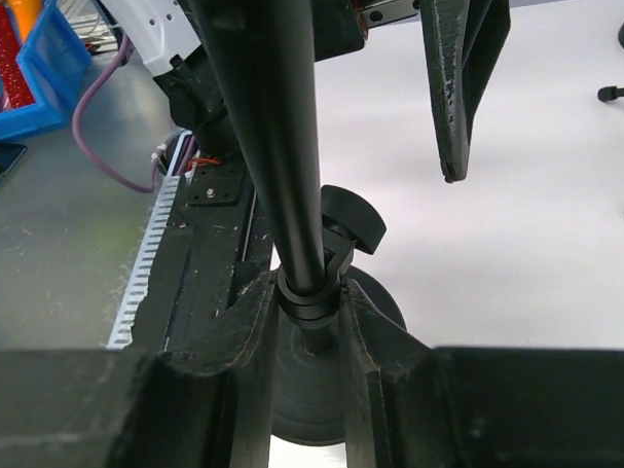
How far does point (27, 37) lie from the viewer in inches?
23.75

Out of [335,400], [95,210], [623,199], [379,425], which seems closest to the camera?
[379,425]

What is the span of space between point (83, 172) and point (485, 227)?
0.549 metres

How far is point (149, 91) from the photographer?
672 mm

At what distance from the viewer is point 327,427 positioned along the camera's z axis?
0.740 feet

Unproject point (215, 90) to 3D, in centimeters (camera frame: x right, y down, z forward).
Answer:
(-10.7, -15.9, 44.6)

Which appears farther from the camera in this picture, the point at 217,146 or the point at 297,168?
the point at 217,146

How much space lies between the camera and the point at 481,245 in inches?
15.80

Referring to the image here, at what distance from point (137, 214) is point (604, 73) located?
61.6 centimetres

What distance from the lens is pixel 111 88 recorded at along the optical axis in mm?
701

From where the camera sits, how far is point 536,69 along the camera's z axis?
0.520 metres

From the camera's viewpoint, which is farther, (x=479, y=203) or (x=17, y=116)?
(x=17, y=116)

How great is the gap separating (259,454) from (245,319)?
3.2cm

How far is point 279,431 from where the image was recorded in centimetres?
22.9

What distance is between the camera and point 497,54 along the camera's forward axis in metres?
0.163

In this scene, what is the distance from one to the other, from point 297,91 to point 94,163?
63.0 centimetres

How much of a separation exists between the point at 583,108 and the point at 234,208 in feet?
1.420

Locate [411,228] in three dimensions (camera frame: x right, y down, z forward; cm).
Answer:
(10.6, -0.5, 42.8)

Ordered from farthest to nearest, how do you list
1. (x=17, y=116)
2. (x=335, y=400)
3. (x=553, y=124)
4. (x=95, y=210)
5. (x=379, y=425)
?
1. (x=17, y=116)
2. (x=95, y=210)
3. (x=553, y=124)
4. (x=335, y=400)
5. (x=379, y=425)

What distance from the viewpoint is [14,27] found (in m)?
0.645

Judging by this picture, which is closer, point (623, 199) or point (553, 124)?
point (623, 199)

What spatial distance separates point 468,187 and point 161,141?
431 millimetres

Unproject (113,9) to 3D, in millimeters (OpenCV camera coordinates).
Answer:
(-191, -216, 387)
